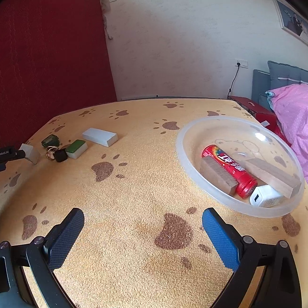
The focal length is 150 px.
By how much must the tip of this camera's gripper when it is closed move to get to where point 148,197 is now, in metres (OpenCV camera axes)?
(0.001, 0.007, 0.053)

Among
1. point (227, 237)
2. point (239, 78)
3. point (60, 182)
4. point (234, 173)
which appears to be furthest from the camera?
point (239, 78)

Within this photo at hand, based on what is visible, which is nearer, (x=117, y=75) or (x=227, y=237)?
(x=227, y=237)

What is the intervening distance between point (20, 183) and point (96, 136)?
209 mm

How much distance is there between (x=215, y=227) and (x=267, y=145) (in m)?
0.263

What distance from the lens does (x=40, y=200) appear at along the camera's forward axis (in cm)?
17.9

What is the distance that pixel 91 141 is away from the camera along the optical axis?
0.990ft

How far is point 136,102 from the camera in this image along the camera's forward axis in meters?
0.483

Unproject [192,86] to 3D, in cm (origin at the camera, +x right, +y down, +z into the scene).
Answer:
(42.0, -72.9, 141.4)

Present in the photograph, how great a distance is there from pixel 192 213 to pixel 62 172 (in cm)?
23.0

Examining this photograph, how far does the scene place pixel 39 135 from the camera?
40.6cm

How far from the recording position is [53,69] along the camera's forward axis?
1.740ft

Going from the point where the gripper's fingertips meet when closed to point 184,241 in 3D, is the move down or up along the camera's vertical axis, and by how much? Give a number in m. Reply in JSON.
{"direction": "down", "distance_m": 0.042}

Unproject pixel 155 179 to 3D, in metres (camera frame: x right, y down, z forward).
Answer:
(0.003, 0.036, 0.202)

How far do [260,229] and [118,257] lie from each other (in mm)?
167

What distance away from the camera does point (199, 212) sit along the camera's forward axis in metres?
0.156

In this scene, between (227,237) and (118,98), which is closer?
(227,237)

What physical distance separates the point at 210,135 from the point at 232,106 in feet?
0.825

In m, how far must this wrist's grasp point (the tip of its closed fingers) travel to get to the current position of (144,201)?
0.051

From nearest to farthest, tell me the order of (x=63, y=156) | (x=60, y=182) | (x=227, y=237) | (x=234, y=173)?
(x=227, y=237), (x=234, y=173), (x=60, y=182), (x=63, y=156)

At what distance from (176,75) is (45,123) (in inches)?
51.73

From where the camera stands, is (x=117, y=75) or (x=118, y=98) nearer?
(x=117, y=75)

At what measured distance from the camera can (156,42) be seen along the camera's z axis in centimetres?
118.0

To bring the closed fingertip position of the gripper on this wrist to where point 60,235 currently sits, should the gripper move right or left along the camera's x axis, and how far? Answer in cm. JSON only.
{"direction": "left", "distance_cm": 4.8}

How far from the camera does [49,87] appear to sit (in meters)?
0.523

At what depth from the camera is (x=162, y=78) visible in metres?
1.408

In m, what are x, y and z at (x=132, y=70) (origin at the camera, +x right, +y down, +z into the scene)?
(-0.212, -0.907, 1.373)
